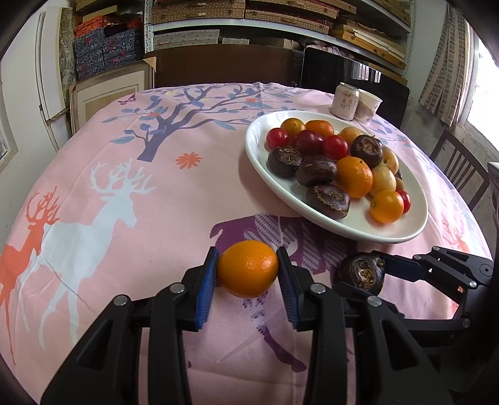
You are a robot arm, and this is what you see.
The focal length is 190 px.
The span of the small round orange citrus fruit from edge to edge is 0.034 m.
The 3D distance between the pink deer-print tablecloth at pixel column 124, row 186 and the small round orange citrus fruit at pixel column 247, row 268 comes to 0.168 m.
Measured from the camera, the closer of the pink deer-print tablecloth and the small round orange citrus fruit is the small round orange citrus fruit.
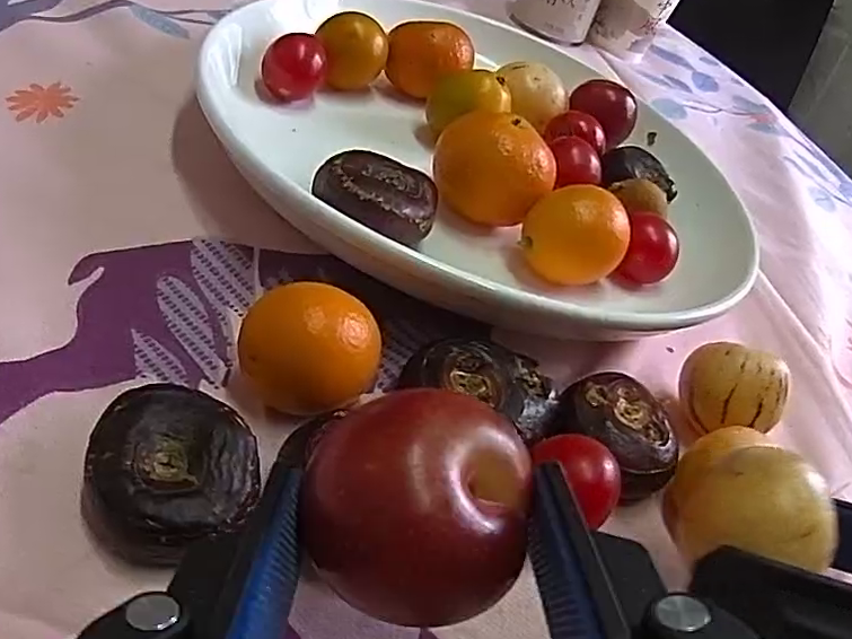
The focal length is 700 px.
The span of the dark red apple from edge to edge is 0.037 m.
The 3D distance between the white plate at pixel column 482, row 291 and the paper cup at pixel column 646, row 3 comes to 0.432 m.
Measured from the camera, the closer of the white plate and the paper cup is the white plate.
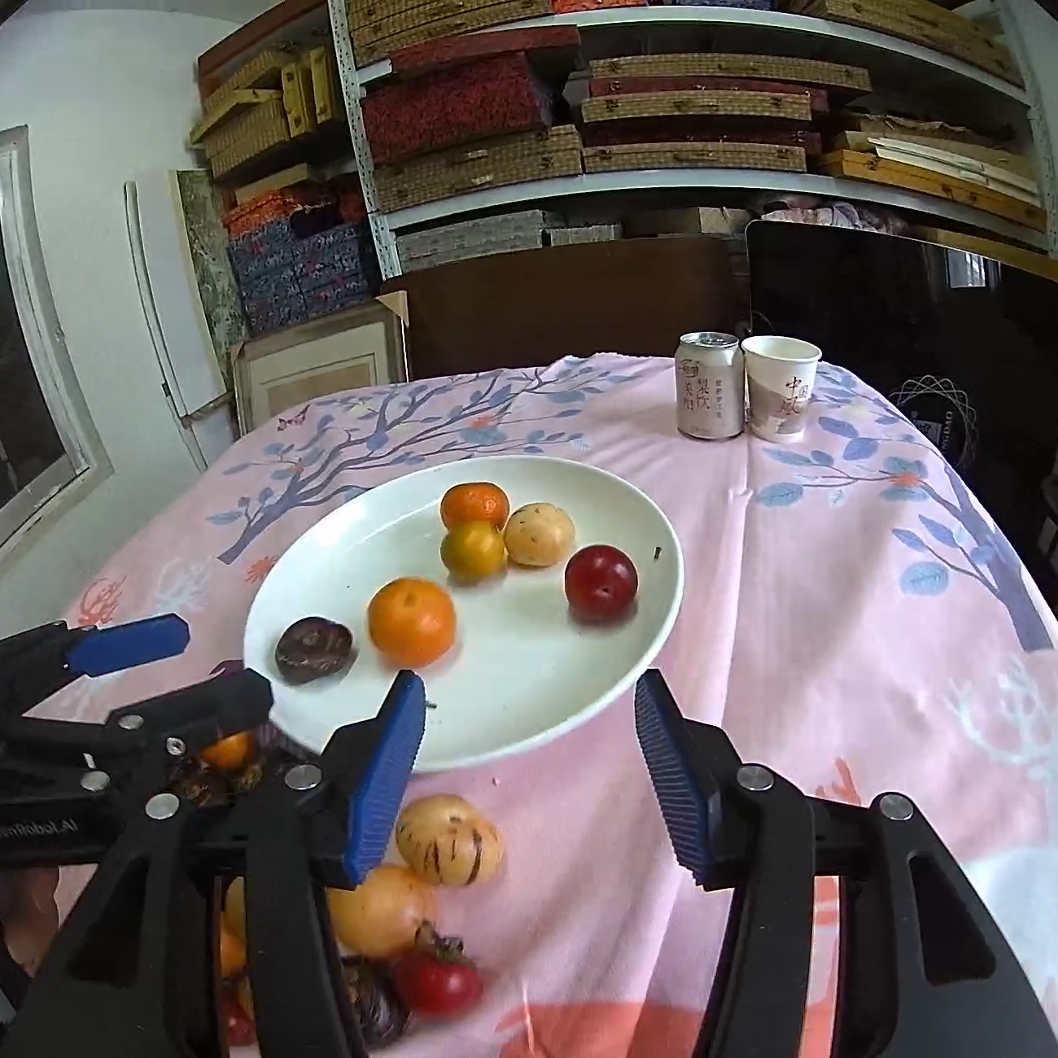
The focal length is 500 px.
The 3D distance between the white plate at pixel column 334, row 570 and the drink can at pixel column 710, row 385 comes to 0.338 m.
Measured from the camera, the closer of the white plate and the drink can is the white plate.
